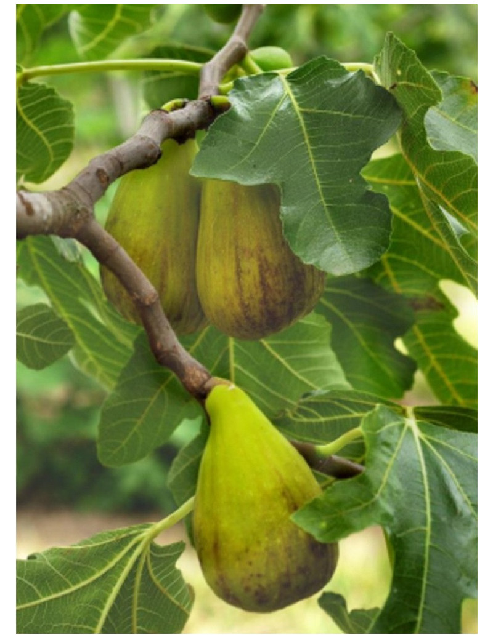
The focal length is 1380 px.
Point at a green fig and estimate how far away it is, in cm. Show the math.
Pixel: (254, 510)
Edge pixels: (227, 385), (275, 610)
Span in the image = sqrt((275 - 227)**2 + (610 - 385)**2) = 230 px
Actual span ~ 7.8 cm
Depth = focal length * actual span / span in the image = 1380 * 7.8 / 230 = 46.8 cm
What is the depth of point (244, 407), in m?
0.483
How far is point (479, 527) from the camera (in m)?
0.467
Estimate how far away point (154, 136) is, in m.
0.471
